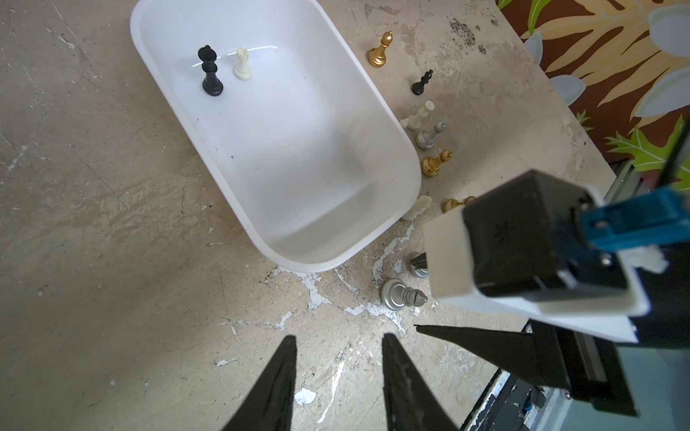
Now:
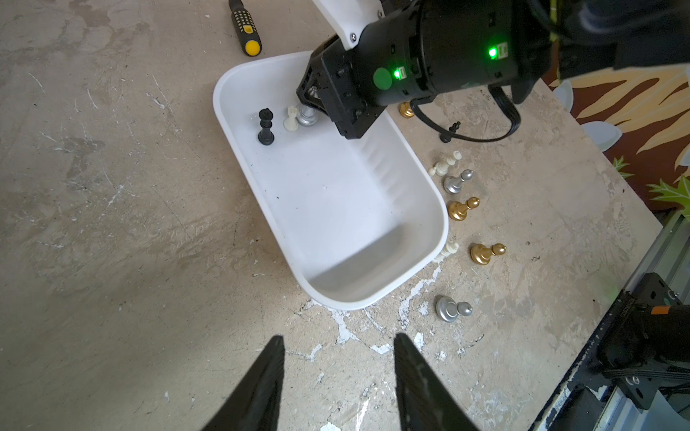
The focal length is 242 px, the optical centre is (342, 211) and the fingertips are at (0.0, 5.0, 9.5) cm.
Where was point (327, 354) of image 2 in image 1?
[298, 321]
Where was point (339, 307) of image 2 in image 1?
[308, 270]
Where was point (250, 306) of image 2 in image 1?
[207, 279]
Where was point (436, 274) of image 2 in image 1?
[409, 232]
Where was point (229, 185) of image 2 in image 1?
[171, 143]
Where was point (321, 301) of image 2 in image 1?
[288, 266]
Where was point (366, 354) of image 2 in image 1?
[339, 317]
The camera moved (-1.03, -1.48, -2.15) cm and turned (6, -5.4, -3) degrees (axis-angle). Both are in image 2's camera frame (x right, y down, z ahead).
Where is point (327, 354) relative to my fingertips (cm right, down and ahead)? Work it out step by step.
In image 1: (298, 321)
Lens distortion: small
With the camera's turn undone = (298, 321) rotated by (-6, 5.4, 3) degrees = (313, 349)
Shift in x = 313 - 327 = -14 px
Pixels from centre = 313 - 342 = -29 px
Depth = (focal length × move right - pixels from centre × move ahead) / shift = (242 × (-1.03) - (-29) × (-2.15)) / (-14) = (-249.26 - 62.35) / (-14) = -311.61 / (-14) = 22.3 cm
Right of the camera ≈ -1.4 cm
Down from the camera ≈ 12.4 cm
Offset = (right, down, depth) - fingertips = (-1.4, 12.4, 22.3) - (0.0, 5.0, 9.5) = (-1.4, 7.4, 12.8) cm
Between the fingers? no
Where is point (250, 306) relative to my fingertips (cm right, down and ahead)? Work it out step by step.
In image 1: (207, 279)
Lens distortion: small
With the camera's turn undone = (207, 279) rotated by (-6, 5.4, 3) degrees = (228, 297)
Shift in x = 228 - 250 = -22 px
Pixels from centre = 228 - 342 = -114 px
Depth = (focal length × move right - pixels from centre × move ahead) / shift = (242 × (-1.03) - (-114) × (-2.15)) / (-22) = (-249.26 - 245.1) / (-22) = -494.36 / (-22) = 22.5 cm
Right of the camera ≈ -8.6 cm
Down from the camera ≈ 8.3 cm
Offset = (right, down, depth) - fingertips = (-8.6, 8.3, 22.5) - (0.0, 5.0, 9.5) = (-8.6, 3.3, 13.0) cm
Between the fingers? no
